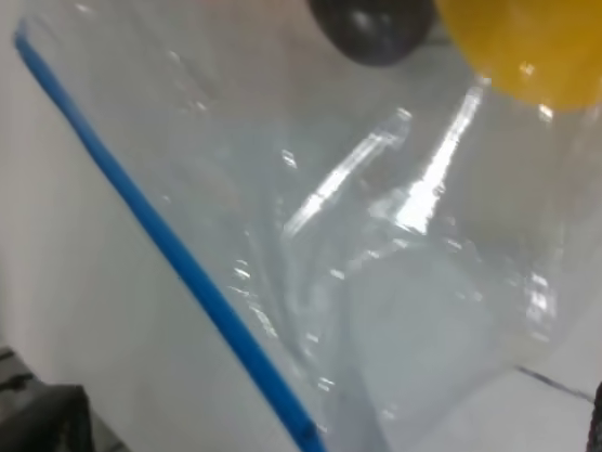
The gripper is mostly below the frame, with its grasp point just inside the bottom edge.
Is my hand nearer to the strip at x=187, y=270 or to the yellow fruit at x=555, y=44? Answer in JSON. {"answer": "yellow fruit"}
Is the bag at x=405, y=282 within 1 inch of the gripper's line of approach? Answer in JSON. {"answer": false}
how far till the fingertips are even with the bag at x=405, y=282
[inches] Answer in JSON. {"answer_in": 5.5}
